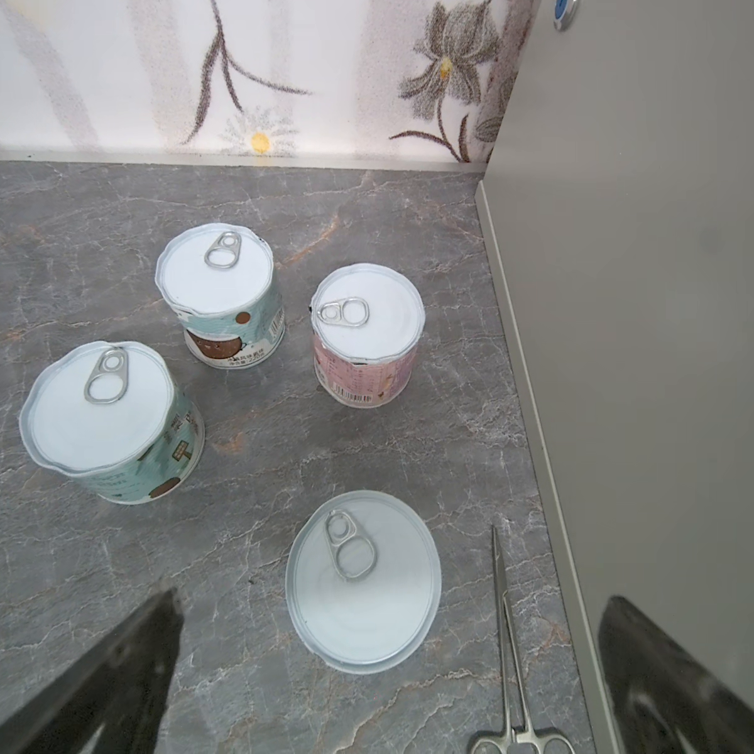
### Distance of the green can located at (361,580) from the gripper fingertips?
0.117 m

